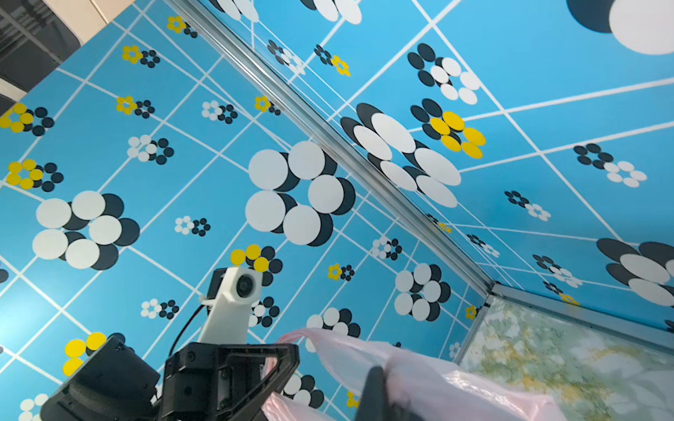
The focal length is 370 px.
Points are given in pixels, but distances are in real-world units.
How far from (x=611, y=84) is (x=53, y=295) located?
2.772ft

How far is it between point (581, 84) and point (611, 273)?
339 mm

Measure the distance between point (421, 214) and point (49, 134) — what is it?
71.5 cm

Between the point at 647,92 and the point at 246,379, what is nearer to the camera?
the point at 647,92

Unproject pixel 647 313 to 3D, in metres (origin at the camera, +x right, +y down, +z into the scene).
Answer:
(0.468, 0.146, 0.515)

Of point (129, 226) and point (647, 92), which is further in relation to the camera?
point (129, 226)

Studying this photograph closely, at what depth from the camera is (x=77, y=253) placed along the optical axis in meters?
0.703

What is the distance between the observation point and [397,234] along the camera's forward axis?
0.857 meters

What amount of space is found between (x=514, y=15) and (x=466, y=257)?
0.655 meters

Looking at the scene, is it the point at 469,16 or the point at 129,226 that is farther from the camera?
the point at 129,226

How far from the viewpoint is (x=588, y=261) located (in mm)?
521

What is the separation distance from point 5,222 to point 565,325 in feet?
3.150

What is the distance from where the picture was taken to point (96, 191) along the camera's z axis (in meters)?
0.706

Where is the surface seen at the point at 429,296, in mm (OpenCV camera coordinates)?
(229, 189, 879)

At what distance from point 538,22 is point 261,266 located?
2.106ft

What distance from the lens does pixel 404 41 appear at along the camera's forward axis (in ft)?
1.355

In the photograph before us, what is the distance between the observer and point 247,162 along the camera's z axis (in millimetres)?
770

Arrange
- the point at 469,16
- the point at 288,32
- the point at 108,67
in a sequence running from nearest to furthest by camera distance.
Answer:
the point at 469,16 < the point at 288,32 < the point at 108,67

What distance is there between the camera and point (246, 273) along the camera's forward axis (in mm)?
395

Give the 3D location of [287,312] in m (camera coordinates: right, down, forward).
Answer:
(-0.094, 0.193, 0.794)

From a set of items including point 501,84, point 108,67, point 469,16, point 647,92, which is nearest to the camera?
point 647,92

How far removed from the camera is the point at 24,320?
2.253ft

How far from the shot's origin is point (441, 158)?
22.79 inches
